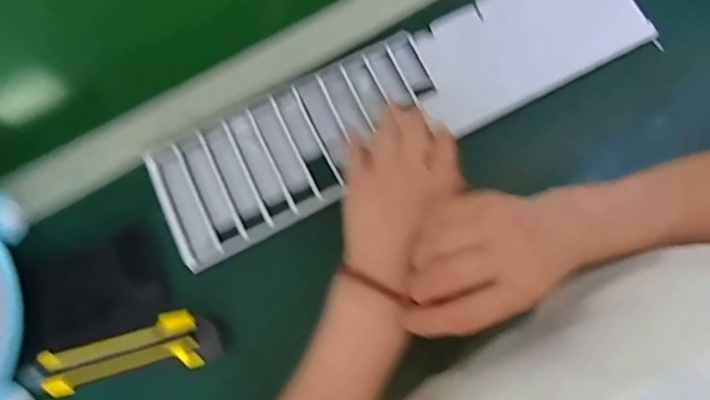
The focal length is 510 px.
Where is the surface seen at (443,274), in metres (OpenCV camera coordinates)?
(0.054, 0.045, 0.311)

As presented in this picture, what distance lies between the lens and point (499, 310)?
0.997 feet

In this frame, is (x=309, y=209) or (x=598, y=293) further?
(x=309, y=209)

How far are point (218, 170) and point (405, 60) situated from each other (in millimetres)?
196

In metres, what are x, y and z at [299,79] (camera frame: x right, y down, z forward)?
(-0.050, -0.111, 0.475)

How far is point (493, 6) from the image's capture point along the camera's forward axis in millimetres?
477

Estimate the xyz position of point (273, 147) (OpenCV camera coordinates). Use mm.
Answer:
(-72, -47, 468)

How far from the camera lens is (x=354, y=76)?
0.48 metres

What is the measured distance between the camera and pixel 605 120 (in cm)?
49.1

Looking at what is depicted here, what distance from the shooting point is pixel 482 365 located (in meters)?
0.34

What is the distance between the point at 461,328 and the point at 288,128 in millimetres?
249

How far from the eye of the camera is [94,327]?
1.679 feet

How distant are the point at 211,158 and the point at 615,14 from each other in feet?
1.32

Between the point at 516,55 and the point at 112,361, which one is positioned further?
the point at 516,55

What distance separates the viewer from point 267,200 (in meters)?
0.46

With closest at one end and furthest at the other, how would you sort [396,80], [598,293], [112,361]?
[598,293] < [112,361] < [396,80]

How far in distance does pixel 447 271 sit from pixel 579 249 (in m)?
0.09

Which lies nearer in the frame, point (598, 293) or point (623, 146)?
point (598, 293)

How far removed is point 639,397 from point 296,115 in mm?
345

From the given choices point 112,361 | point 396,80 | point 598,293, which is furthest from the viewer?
point 396,80

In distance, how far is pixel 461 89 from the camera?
0.47 meters

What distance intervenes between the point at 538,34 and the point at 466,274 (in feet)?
0.94

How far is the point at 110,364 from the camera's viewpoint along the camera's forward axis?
16.82 inches
